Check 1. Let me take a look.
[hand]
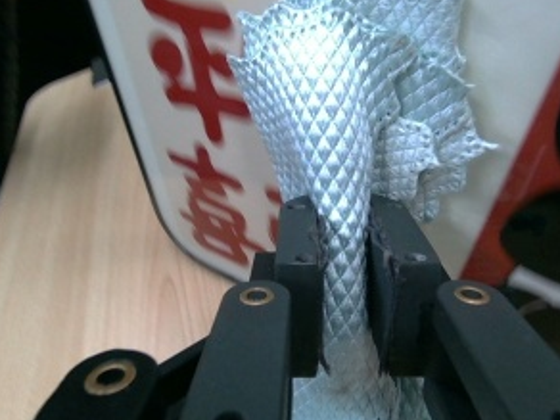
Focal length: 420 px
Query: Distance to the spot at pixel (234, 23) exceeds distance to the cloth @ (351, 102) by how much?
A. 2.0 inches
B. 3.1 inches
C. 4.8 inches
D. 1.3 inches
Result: D. 1.3 inches
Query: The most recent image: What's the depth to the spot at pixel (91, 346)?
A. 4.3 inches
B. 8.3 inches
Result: B. 8.3 inches
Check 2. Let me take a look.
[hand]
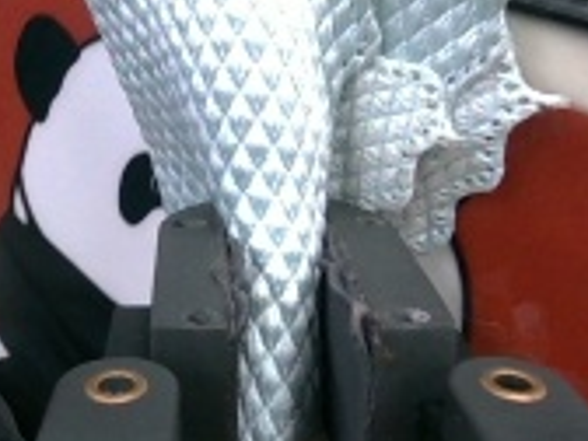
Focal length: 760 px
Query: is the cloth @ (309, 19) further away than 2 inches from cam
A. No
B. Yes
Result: B. Yes
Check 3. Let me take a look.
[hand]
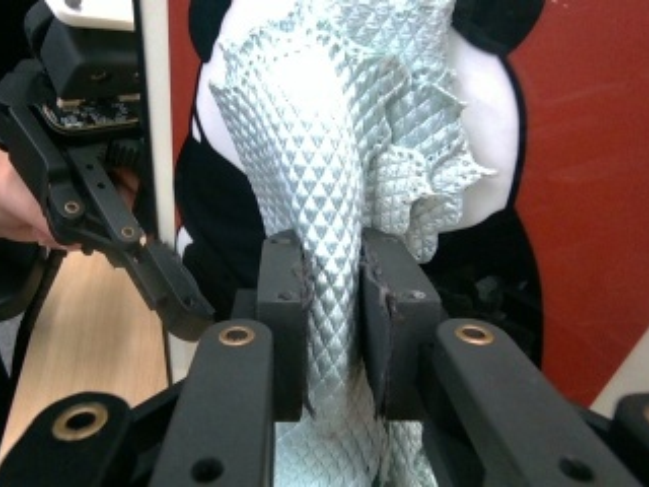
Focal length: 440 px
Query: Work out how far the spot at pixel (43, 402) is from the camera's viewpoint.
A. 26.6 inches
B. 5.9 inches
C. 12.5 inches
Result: C. 12.5 inches
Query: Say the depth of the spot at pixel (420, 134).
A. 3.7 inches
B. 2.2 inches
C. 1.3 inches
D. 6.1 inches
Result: A. 3.7 inches
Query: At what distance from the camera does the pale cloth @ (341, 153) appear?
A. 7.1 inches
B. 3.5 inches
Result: B. 3.5 inches
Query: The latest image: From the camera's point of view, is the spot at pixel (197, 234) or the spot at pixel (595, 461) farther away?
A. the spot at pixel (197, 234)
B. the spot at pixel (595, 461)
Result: A. the spot at pixel (197, 234)
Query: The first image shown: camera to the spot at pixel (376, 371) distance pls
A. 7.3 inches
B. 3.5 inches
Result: B. 3.5 inches
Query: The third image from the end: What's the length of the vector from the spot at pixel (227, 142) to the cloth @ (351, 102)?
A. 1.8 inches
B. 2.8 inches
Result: B. 2.8 inches
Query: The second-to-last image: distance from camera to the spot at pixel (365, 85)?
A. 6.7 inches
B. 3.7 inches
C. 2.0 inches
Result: B. 3.7 inches
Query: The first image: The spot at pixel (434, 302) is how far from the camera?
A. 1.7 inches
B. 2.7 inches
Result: B. 2.7 inches
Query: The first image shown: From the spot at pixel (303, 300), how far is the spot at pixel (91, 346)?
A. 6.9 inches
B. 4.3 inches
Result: A. 6.9 inches
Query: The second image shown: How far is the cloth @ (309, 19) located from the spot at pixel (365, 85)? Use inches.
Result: 0.4 inches
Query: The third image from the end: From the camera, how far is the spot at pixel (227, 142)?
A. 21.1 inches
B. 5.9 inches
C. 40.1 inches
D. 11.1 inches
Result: B. 5.9 inches
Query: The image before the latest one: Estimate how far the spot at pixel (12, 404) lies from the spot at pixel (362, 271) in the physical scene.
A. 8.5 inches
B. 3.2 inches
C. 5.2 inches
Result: C. 5.2 inches
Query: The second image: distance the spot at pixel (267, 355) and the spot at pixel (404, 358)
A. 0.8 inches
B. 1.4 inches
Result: A. 0.8 inches
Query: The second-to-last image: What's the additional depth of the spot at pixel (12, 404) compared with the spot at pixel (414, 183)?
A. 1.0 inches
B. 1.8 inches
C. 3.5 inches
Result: C. 3.5 inches
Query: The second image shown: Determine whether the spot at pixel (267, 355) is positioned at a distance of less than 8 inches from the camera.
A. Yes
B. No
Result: A. Yes
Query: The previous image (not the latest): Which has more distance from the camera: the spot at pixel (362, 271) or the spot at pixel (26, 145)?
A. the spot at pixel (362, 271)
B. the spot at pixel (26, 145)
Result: B. the spot at pixel (26, 145)
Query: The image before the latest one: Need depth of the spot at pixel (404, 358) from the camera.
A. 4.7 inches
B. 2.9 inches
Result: B. 2.9 inches
